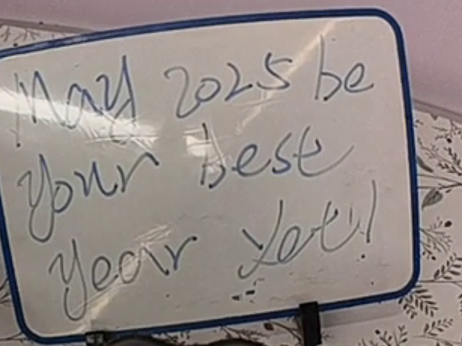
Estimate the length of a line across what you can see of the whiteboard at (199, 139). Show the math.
Actual span ≈ 20.8 cm
Edge pixels: (185, 21), (223, 323)
Apparent span = √((223 - 185)² + (323 - 21)²) = 304 px
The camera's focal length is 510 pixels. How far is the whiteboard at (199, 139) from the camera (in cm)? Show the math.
Distance = focal length × actual span / apparent span = 510 × 20.8 / 304 = 34.9 cm
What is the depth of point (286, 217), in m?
0.345
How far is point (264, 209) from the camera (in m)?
0.344
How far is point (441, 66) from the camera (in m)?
0.498
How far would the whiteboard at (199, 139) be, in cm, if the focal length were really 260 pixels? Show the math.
Distance = focal length × actual span / apparent span = 260 × 20.8 / 304 = 17.8 cm
